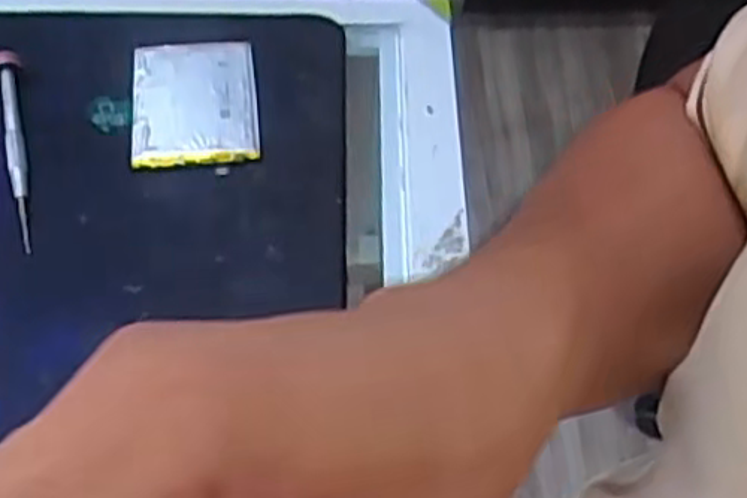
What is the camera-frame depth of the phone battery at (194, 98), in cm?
48.3
